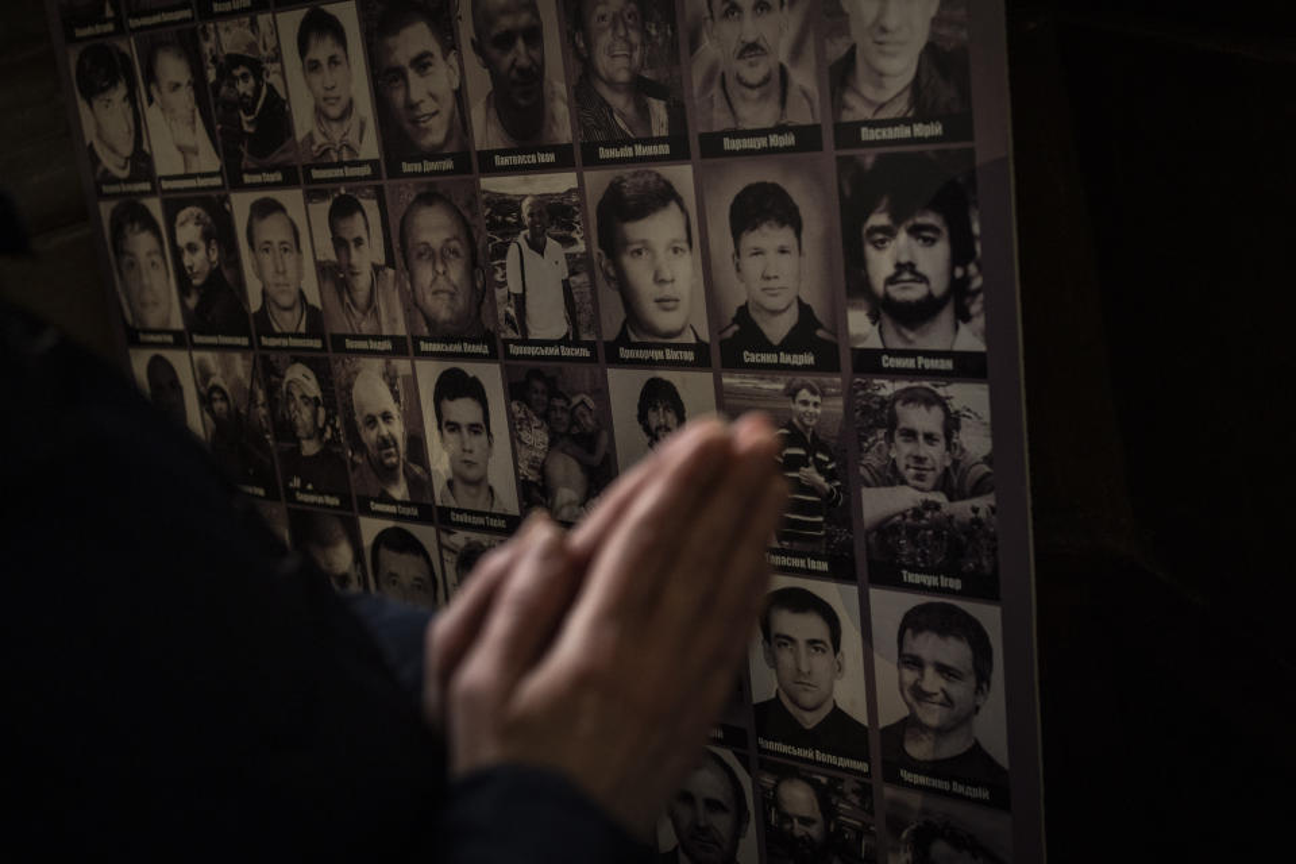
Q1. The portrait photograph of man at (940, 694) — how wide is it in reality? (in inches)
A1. 3.3 inches

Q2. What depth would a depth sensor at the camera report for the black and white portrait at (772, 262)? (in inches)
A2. 45.7 inches

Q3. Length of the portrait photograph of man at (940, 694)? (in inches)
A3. 5.4 inches

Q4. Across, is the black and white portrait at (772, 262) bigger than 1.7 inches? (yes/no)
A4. Yes

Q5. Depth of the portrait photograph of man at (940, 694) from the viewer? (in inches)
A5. 46.6 inches

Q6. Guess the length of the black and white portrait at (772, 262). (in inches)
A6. 5.2 inches

